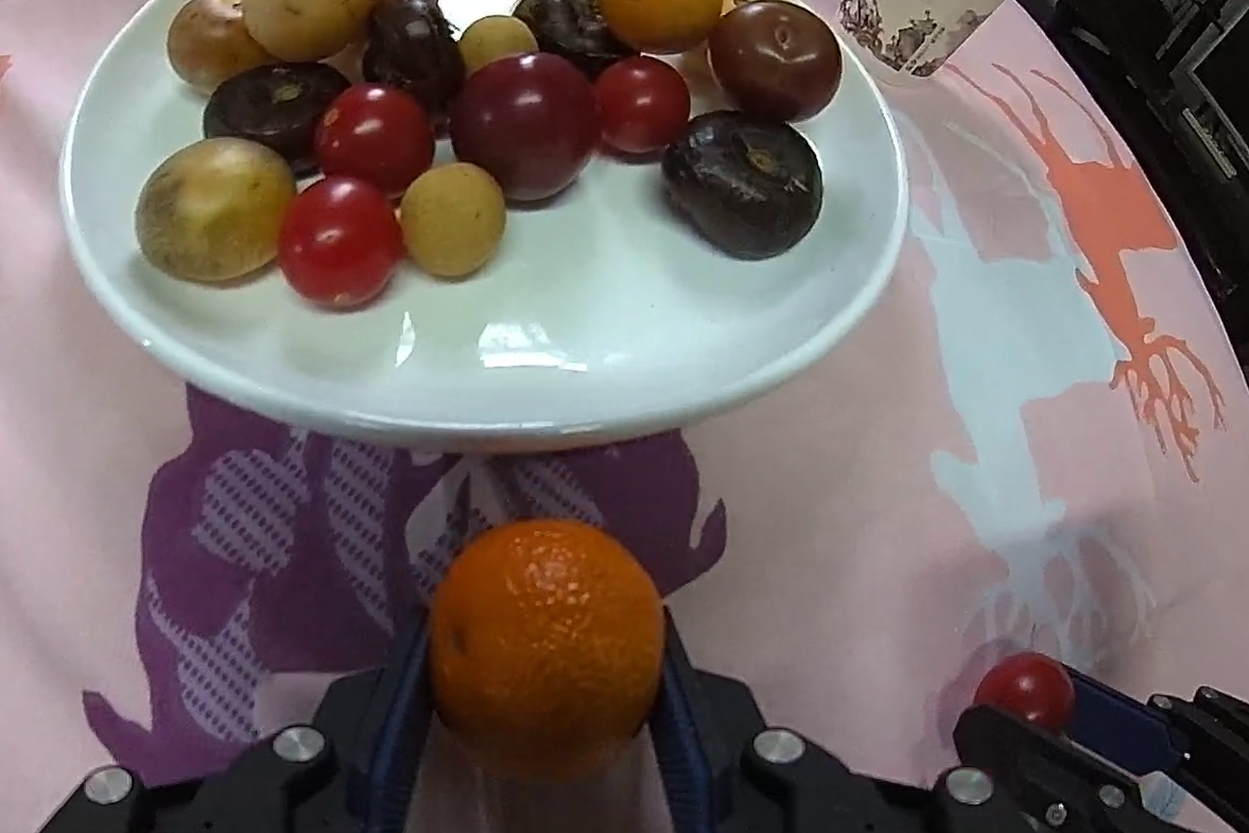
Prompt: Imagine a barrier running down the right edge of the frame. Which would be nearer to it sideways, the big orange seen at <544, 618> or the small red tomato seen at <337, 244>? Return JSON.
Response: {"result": "the big orange"}

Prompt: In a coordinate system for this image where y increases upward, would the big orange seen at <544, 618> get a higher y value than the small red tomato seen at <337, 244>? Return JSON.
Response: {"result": "no"}

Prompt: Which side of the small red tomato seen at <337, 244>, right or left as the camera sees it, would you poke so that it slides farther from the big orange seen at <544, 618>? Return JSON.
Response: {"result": "right"}

